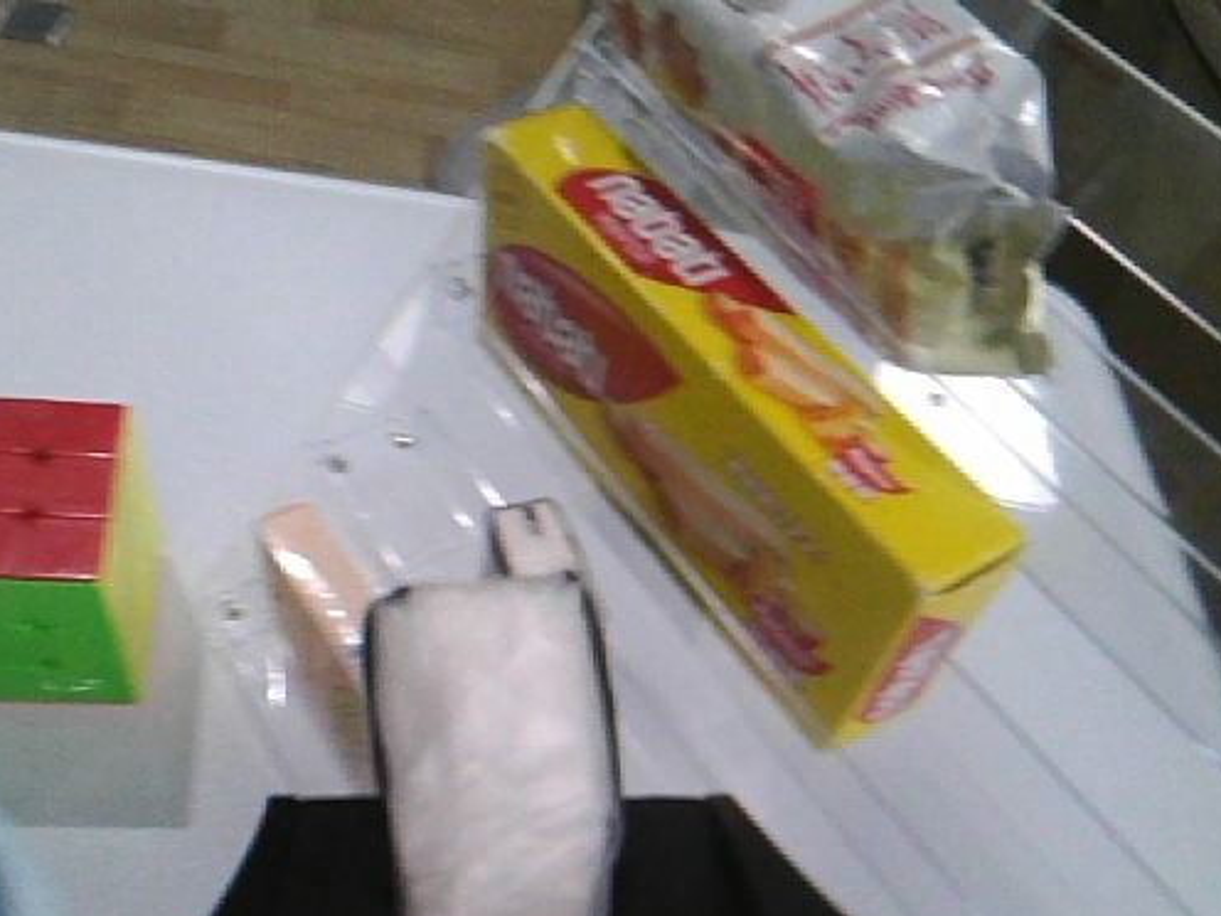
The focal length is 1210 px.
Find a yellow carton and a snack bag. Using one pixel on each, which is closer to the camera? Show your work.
Yellow carton: pixel (828, 535), depth ≈ 31.6 cm
Snack bag: pixel (884, 124), depth ≈ 28.5 cm
Comparison: 28.5 < 31.6
Closer to the camera: snack bag
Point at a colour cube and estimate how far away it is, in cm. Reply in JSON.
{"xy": [8, 540], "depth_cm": 44.7}
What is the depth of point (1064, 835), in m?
0.531
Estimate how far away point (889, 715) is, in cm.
36.0
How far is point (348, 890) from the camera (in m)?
0.098
